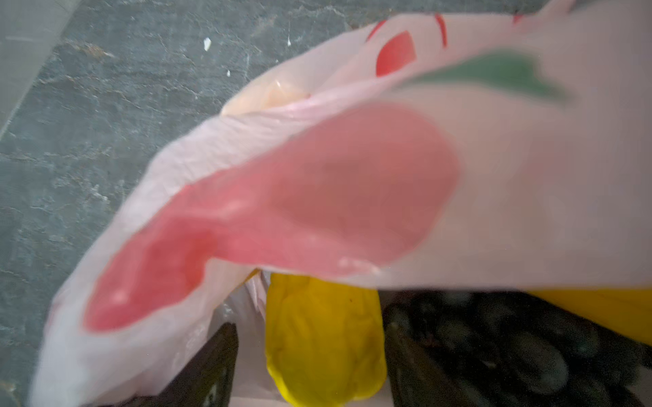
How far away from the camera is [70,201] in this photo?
19.9 cm

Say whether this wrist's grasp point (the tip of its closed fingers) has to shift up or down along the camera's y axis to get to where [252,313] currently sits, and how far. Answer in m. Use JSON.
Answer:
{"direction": "down", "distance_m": 0.021}

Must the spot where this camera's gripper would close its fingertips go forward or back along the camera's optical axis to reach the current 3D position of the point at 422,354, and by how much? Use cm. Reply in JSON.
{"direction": "back", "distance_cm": 2.2}

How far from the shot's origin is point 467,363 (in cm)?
10.1

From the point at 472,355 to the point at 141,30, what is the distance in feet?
1.064

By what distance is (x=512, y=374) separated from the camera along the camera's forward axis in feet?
0.287

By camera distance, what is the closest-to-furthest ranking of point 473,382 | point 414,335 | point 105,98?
point 473,382 → point 414,335 → point 105,98

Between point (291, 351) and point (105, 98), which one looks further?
point (105, 98)

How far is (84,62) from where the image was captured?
213 millimetres

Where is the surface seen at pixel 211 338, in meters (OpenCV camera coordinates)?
(-0.035, 0.045, 0.081)

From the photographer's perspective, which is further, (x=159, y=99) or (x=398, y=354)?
(x=159, y=99)

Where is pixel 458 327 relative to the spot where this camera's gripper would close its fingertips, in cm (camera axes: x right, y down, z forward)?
(6.9, 0.3, 1.1)

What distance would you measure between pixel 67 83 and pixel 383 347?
0.329m

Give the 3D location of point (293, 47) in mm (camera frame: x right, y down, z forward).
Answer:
(-14, -114, 178)

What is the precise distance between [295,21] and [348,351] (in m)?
0.213

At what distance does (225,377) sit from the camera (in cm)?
8.2

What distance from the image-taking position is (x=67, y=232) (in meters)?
0.196

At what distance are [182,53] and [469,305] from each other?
0.264m

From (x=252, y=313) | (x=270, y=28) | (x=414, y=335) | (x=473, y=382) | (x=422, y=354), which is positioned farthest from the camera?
(x=270, y=28)

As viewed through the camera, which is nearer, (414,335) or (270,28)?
(414,335)

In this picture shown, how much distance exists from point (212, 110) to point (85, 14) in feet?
0.568

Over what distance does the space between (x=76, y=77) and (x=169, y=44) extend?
3.84 inches

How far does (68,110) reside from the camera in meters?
0.210

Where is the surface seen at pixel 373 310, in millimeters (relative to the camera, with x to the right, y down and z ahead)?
(30, 49, 110)

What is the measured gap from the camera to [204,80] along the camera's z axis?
18.8cm

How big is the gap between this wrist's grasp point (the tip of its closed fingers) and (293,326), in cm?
1.2

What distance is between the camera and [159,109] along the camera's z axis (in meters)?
0.193
